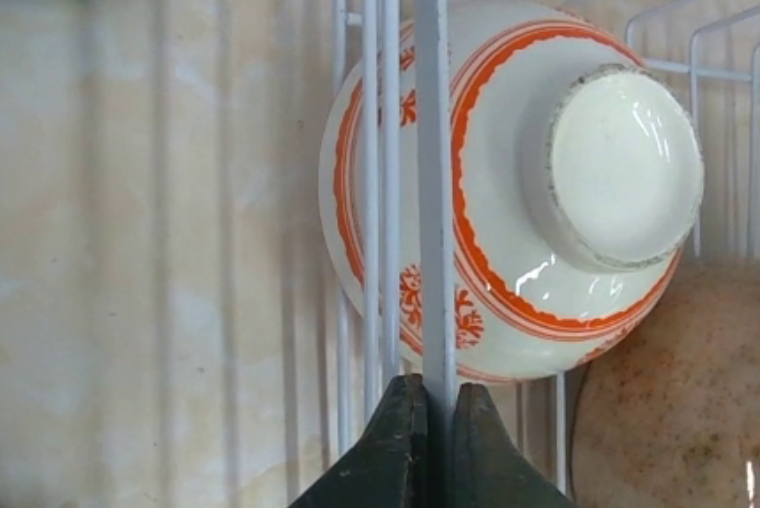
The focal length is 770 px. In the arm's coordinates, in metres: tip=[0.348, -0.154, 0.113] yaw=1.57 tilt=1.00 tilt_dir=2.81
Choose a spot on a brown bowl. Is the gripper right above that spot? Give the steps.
Brown bowl: at (739, 411)
Spot straight below the gripper: (300, 382)
Gap right in the picture ~ 0.104 m
Gap up in the picture ~ -0.007 m
Picture right, in the arm's axes = (cos(yaw), sin(yaw)) = (cos(1.57), sin(1.57)) = (0.001, 1.000)
Picture up, in the arm's axes = (-sin(yaw), cos(yaw)) = (-1.000, 0.001)
Move = gap right * picture right + gap up * picture up = 0.104 * (0.001, 1.000) + (-0.007) * (-1.000, 0.001) = (0.007, 0.104) m
Goal = tip + move = (0.348, -0.154) + (0.007, 0.104) = (0.355, -0.050) m
Length of the move = sqrt(0.007**2 + 0.104**2) = 0.104 m
Lined up (within 0.02 m)? 0.104 >= 0.02, so no
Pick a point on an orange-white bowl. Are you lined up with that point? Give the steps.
Orange-white bowl: at (511, 190)
Spot straight below the gripper: (300, 382)
Gap right in the picture ~ 0.026 m
Gap up in the picture ~ 0.047 m
Picture right, in the arm's axes = (cos(yaw), sin(yaw)) = (cos(1.57), sin(1.57)) = (0.001, 1.000)
Picture up, in the arm's axes = (-sin(yaw), cos(yaw)) = (-1.000, 0.001)
Move = gap right * picture right + gap up * picture up = 0.026 * (0.001, 1.000) + 0.047 * (-1.000, 0.001) = (-0.047, 0.026) m
Goal = tip + move = (0.348, -0.154) + (-0.047, 0.026) = (0.301, -0.128) m
Length of the move = sqrt((-0.047)**2 + 0.026**2) = 0.054 m
Lined up (within 0.02 m)? 0.054 >= 0.02, so no
